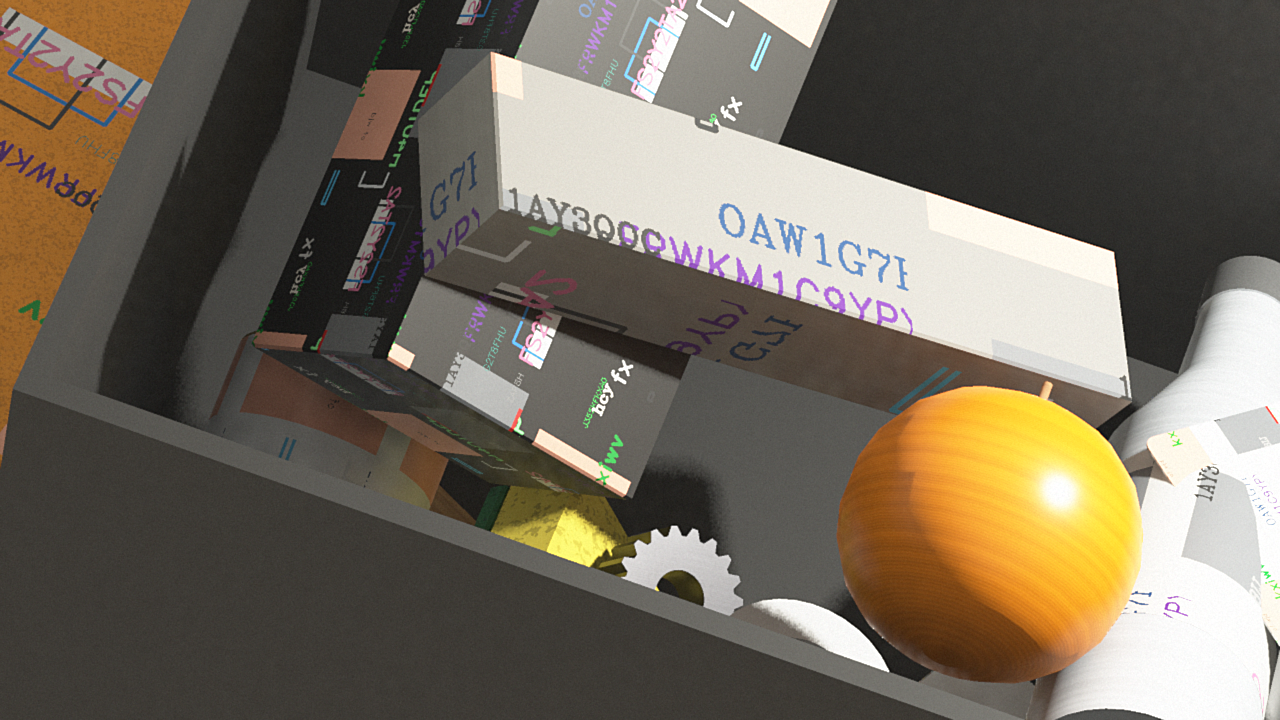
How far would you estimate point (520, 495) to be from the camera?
1.50 meters

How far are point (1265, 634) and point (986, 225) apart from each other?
133 mm

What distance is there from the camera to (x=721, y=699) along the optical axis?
52.10 inches

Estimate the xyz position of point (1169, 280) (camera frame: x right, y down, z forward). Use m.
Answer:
(0.158, -0.024, 1.616)

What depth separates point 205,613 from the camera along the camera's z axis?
135.9 cm

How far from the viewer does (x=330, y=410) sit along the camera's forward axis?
1.47 metres

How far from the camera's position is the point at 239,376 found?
1.49 meters

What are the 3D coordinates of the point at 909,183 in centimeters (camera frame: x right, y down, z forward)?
(8.1, -5.3, 161.6)

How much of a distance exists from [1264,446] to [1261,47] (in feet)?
0.42

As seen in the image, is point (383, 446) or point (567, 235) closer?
point (567, 235)

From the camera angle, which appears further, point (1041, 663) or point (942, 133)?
point (942, 133)

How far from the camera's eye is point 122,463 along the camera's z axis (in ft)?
4.33

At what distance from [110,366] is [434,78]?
115 mm

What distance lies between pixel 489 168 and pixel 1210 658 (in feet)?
0.74

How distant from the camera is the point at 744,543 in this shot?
1585mm

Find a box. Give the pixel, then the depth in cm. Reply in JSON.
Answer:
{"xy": [755, 250], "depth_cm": 139.7}

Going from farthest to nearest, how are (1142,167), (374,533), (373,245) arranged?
1. (1142,167)
2. (373,245)
3. (374,533)

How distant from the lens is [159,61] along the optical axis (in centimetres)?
165.4
